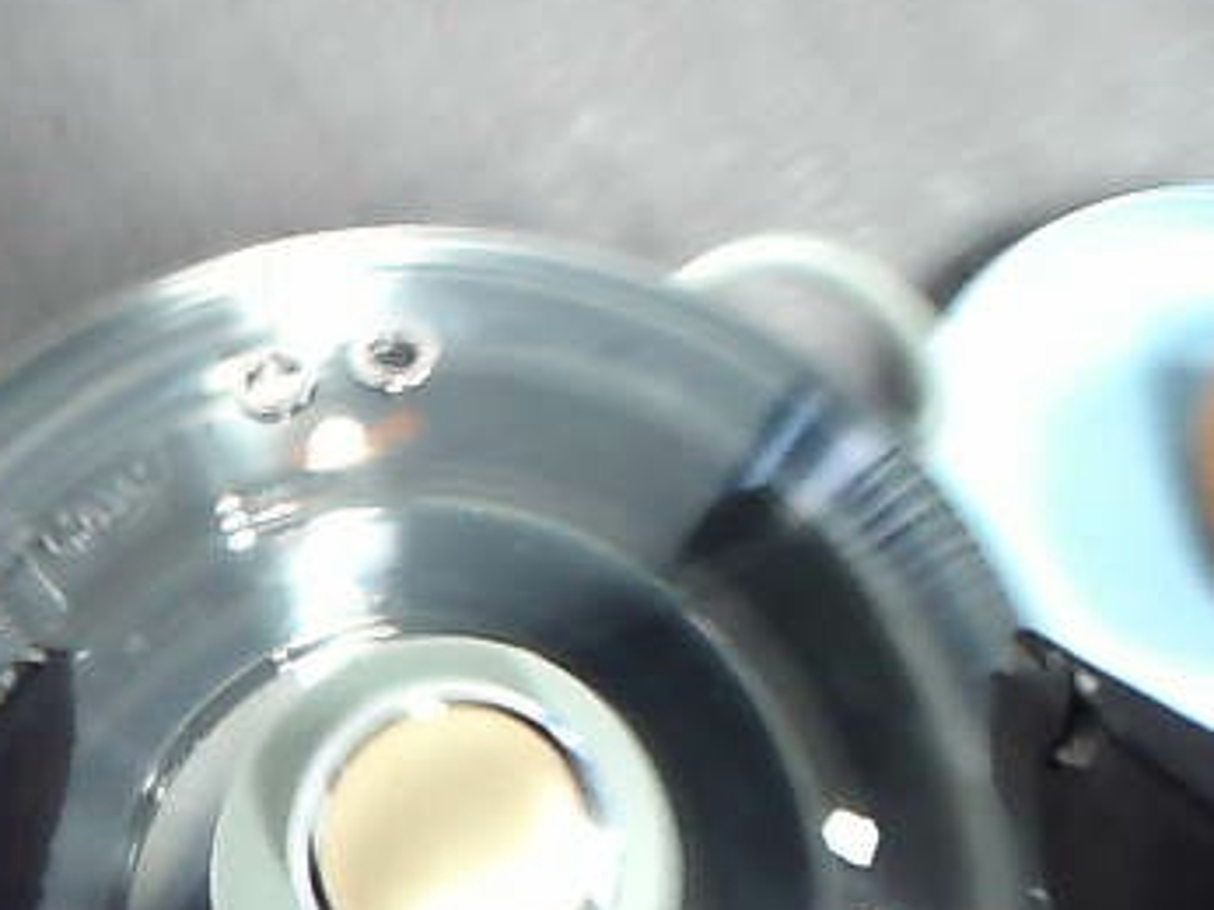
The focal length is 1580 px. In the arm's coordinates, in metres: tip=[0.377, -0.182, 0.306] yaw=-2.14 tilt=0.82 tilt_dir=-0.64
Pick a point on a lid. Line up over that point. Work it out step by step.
Lid: pixel (533, 841)
Where the gripper would land: (490, 887)
Offset right in the image ≈ 0.007 m
Offset up in the image ≈ 0.007 m
Image right, in the arm's axes = (cos(yaw), sin(yaw)) = (cos(-2.14), sin(-2.14)) = (-0.539, -0.842)
Image up, in the arm's axes = (-sin(yaw), cos(yaw)) = (0.842, -0.539)
Move = offset right * image right + offset up * image up = 0.007 * (-0.539, -0.842) + 0.007 * (0.842, -0.539) = (0.002, -0.010) m
Goal = tip + move = (0.377, -0.182) + (0.002, -0.010) = (0.379, -0.192) m
Distance to move = sqrt(0.002^2 + (-0.010)^2) = 0.010 m
Lined up before the move (within 0.02 m)? 0.010 < 0.02, so yes
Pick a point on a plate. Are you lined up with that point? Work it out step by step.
Plate: pixel (1079, 358)
Where the gripper would land: (490, 887)
Offset right in the image ≈ 0.179 m
Offset up in the image ≈ 0.176 m
Image right, in the arm's axes = (cos(yaw), sin(yaw)) = (cos(-2.14), sin(-2.14)) = (-0.539, -0.842)
Image up, in the arm's axes = (-sin(yaw), cos(yaw)) = (0.842, -0.539)
Move = offset right * image right + offset up * image up = 0.179 * (-0.539, -0.842) + 0.176 * (0.842, -0.539) = (0.052, -0.246) m
Goal = tip + move = (0.377, -0.182) + (0.052, -0.246) = (0.429, -0.428) m
Distance to move = sqrt(0.052^2 + (-0.246)^2) = 0.251 m
Lined up (within 0.02 m)? 0.251 >= 0.02, so no
